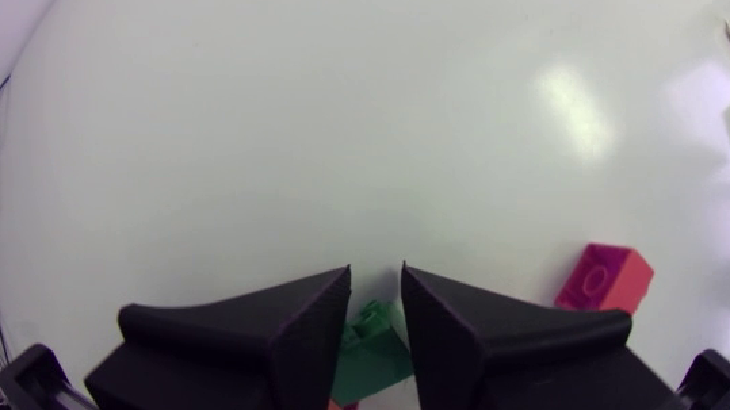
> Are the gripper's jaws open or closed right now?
Slightly open
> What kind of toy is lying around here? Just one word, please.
Bricks
> Report the depth value at the small dark green brick located at [367, 357]. Answer in inches. Roughly is fine.
4 inches
> distance camera the spot at [210, 115]
Answer in inches. Roughly is fine.
5 inches
> Would you say the spot at [332, 348] or the spot at [442, 228] is farther from the camera?
The spot at [442, 228]
> What is the distance between the camera and the spot at [207, 283], in inches? Roughly is fine.
5 inches
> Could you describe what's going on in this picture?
A pair of dark gripper fingers reaches in from the bottom edge over a glossy, pale surface. A green toy brick can be seen between the fingertips, and a pinkish-red one sits off to the right. Bright reflections shine on the surface toward the upper right.
